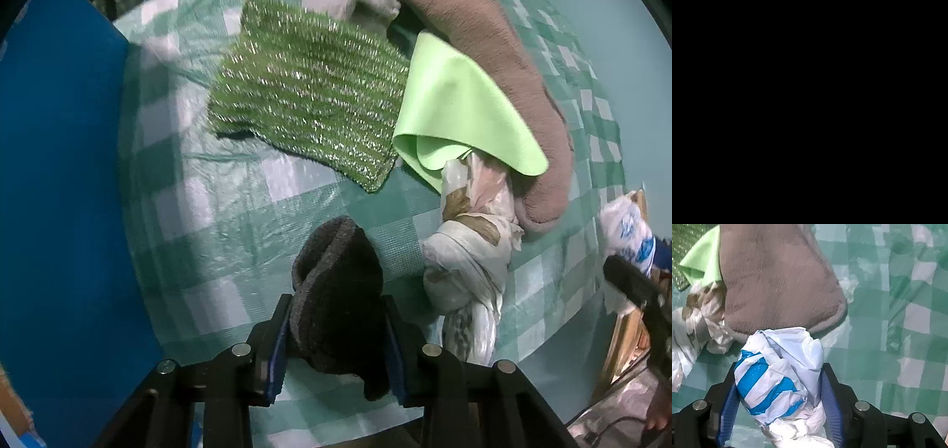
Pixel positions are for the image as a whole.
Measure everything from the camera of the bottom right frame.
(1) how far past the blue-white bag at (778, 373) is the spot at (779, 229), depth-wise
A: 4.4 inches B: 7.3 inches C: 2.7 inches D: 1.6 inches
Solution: C
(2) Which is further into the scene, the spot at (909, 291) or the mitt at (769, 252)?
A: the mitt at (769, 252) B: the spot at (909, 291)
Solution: B
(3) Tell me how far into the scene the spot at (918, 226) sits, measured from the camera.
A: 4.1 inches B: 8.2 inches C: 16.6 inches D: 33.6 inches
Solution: B
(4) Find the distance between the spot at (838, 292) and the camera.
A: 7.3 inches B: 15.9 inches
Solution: A
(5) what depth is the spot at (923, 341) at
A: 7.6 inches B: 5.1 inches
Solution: A
